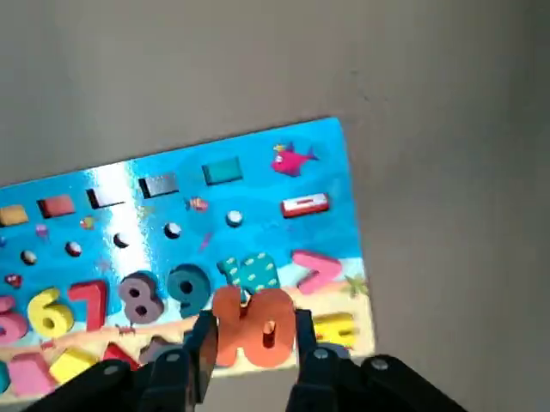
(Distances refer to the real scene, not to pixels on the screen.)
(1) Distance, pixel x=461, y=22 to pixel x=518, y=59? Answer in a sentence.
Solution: The real-world distance between pixel x=461, y=22 and pixel x=518, y=59 is approximately 1.7 in.
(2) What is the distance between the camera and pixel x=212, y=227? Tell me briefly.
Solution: Measured from the camera, pixel x=212, y=227 is 9.7 in away.
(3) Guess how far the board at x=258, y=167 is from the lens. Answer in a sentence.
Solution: From where the picture was taken, the board at x=258, y=167 is about 9.2 in away.
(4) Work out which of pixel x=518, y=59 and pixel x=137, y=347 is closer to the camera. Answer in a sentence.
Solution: Between pixel x=518, y=59 and pixel x=137, y=347, the lens is nearest to pixel x=518, y=59.
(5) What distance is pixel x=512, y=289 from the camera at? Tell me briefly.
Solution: Pixel x=512, y=289 lies at roughly 9.7 in from the camera.
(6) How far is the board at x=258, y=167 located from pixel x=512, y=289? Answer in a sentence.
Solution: Measured in 3D, the distance from the board at x=258, y=167 to pixel x=512, y=289 is 8.2 in.
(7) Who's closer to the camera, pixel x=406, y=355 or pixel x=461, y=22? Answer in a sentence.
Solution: For pixel x=406, y=355 versus pixel x=461, y=22, closer to the camera is pixel x=461, y=22.
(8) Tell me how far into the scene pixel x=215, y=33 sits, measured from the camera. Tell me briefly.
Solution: Along the camera's viewing axis, pixel x=215, y=33 is 8.4 in out.
